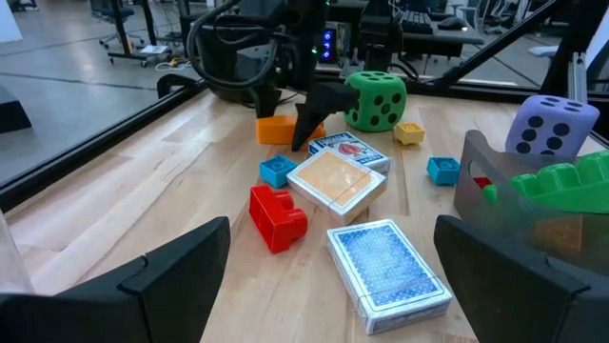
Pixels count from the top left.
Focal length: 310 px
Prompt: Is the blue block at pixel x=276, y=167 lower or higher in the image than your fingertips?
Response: In the image, the blue block at pixel x=276, y=167 appears higher than the fingertips.

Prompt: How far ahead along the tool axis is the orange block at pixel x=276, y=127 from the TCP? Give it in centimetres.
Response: 34.9 centimeters more.

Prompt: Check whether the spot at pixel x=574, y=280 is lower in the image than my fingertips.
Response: Yep.

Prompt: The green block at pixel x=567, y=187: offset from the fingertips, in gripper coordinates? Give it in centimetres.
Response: Measured from the fingertips in the gripper's frame, the green block at pixel x=567, y=187 lies 19.6 centimeters right, 3.7 centimeters down and 12.8 centimeters forward.

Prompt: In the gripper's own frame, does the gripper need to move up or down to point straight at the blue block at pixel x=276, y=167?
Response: For pointing at the blue block at pixel x=276, y=167, the required vertical shift in gripper coordinates is down.

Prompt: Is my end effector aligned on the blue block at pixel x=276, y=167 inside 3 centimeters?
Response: Nope

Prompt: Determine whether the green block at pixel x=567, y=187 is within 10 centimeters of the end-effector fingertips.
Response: Nope

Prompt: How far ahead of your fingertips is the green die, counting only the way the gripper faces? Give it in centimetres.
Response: That'd be 39.7 centimeters.

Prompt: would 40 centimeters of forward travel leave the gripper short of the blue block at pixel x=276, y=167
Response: Nope

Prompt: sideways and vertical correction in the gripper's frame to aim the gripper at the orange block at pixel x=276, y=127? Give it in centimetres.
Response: The gripper should go 5.6 centimeters left and 3.4 centimeters down.

